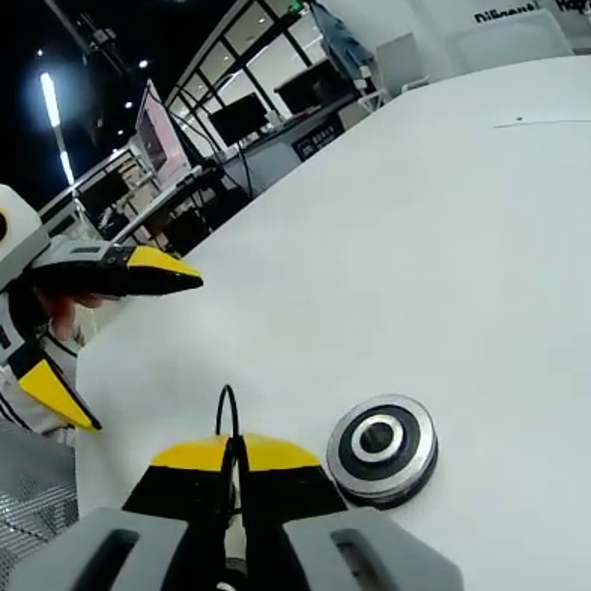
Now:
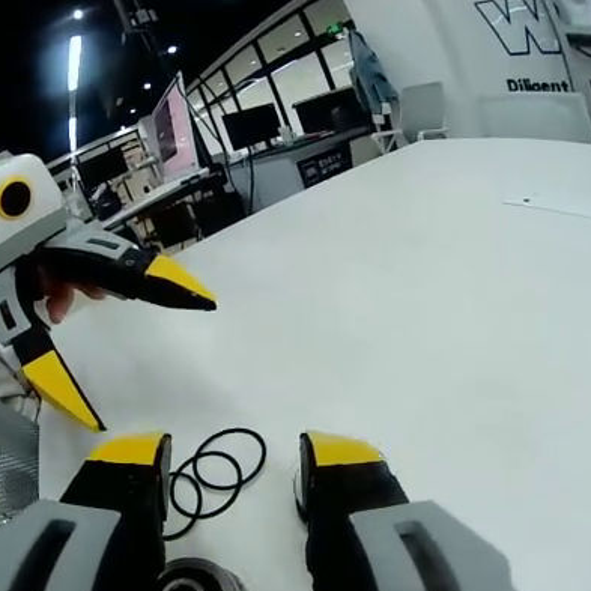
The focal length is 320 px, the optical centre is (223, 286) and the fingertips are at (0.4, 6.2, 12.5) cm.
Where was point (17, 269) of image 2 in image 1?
[9, 294]
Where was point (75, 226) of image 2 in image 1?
[59, 241]
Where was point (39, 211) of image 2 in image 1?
[19, 234]
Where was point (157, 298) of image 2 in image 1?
[146, 289]
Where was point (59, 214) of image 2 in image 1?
[39, 233]
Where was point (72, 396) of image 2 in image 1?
[64, 398]
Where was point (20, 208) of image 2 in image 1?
out of view
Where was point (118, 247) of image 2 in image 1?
[99, 249]
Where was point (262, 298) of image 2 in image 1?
[271, 276]
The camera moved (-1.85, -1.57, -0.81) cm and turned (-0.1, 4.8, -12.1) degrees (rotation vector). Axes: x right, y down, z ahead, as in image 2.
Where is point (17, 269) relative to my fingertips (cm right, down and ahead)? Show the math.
Match in image 1: (9, 294)
Lens distortion: too large to triangulate
Estimated depth ≈ 18.4 cm
Right of the camera ≈ -14.0 cm
Down from the camera ≈ -1.1 cm
From the fingertips = (right, down, depth) - fingertips = (-14.0, -1.1, 18.4) - (0.4, 6.2, 12.5) = (-14.4, -7.3, 5.9) cm
If I closed now, would that point be between the fingertips? no
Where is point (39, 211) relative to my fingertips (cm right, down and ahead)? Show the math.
Match in image 1: (19, 234)
Lens distortion: too large to triangulate
Estimated depth ≈ 18.6 cm
Right of the camera ≈ -12.4 cm
Down from the camera ≈ -5.0 cm
From the fingertips = (right, down, depth) - fingertips = (-12.4, -5.0, 18.6) - (0.4, 6.2, 12.5) = (-12.8, -11.2, 6.1) cm
If I closed now, would that point be between the fingertips? no
